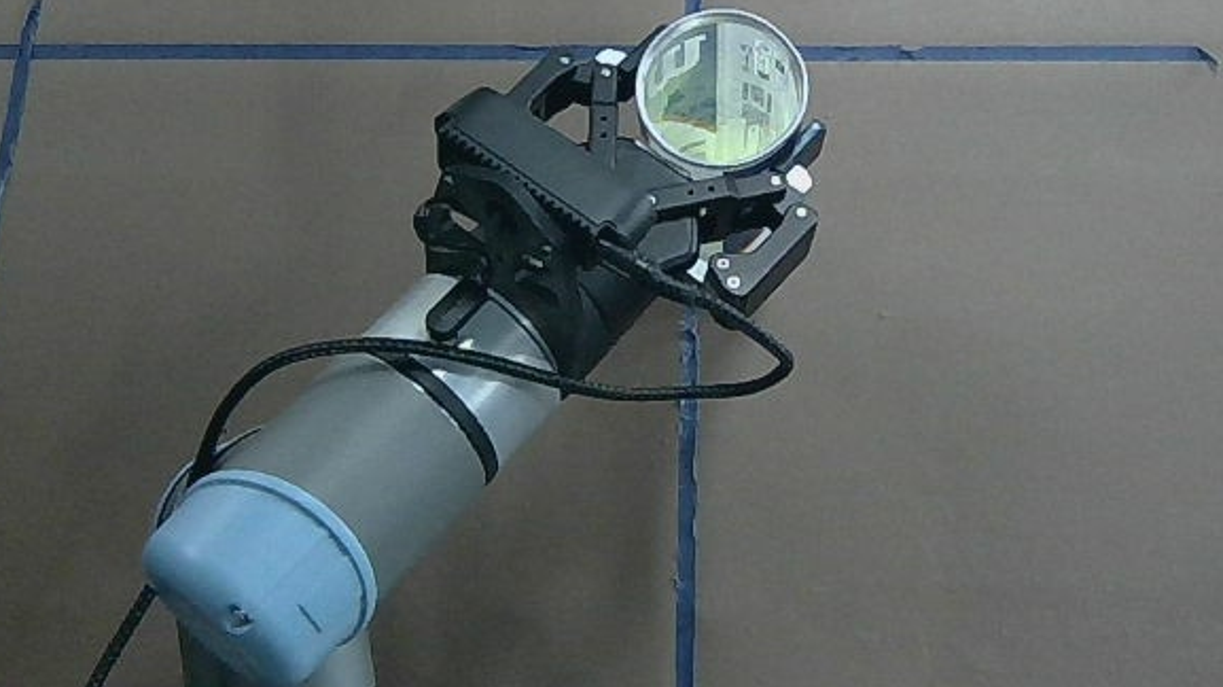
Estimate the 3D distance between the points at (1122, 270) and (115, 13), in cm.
62.0
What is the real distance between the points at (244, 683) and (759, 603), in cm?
29.0
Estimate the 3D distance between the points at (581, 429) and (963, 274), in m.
0.234
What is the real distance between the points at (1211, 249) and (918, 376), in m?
0.190
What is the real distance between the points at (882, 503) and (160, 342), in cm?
41.0
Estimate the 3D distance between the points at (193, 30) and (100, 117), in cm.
7.5
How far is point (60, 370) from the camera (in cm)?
82.3
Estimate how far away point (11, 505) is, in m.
0.797
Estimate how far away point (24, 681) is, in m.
0.765
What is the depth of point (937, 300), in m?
0.846
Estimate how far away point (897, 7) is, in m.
0.906
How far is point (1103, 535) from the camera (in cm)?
79.5
